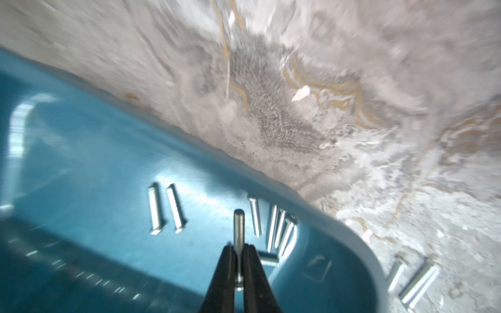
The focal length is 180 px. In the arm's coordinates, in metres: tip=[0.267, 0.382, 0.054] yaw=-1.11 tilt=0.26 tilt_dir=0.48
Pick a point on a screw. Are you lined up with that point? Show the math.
Screw: at (180, 222)
Spot straight below the gripper: (243, 213)
Gap right in the picture ≈ -0.049 m
Gap up in the picture ≈ -0.007 m
Picture right, in the arm's axes = (cos(yaw), sin(yaw)) = (cos(-1.11), sin(-1.11)) = (0.445, -0.896)
Picture up, in the arm's axes = (-sin(yaw), cos(yaw)) = (0.896, 0.445)
Move = gap right · picture right + gap up · picture up = -0.049 · (0.445, -0.896) + (-0.007) · (0.896, 0.445) = (-0.028, 0.041) m
Target = tip + move = (0.267, 0.382) + (-0.028, 0.041) = (0.239, 0.423) m
Length of the move = √((-0.028)² + 0.041²) = 0.050 m
Lined up (within 0.02 m)? 0.050 ≥ 0.02, so no
